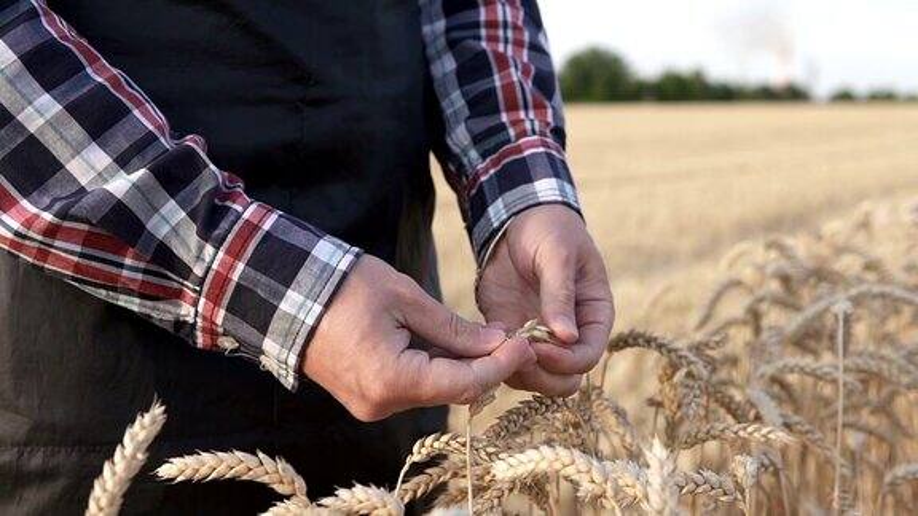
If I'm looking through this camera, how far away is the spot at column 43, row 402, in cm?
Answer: 138.6cm
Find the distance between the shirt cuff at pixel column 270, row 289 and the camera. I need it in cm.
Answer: 125.2cm
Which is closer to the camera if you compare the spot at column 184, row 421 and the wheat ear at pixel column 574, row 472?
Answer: the wheat ear at pixel column 574, row 472
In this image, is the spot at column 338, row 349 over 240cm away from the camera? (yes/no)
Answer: no
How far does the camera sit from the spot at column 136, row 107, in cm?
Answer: 129.3cm
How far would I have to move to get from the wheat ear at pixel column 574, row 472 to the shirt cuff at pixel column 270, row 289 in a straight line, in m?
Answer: 0.244m
